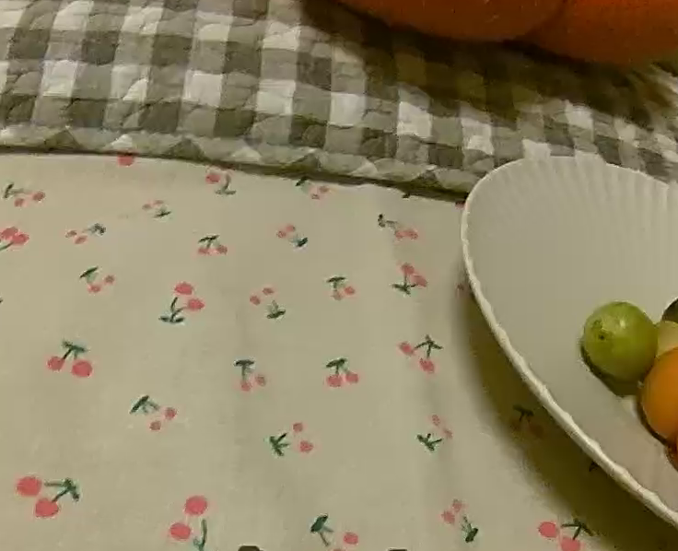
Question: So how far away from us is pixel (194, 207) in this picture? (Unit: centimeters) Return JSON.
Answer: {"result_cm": 26.3}

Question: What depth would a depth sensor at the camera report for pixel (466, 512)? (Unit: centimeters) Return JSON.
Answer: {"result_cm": 18.7}

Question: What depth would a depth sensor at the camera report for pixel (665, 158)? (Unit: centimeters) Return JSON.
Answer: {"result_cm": 34.5}

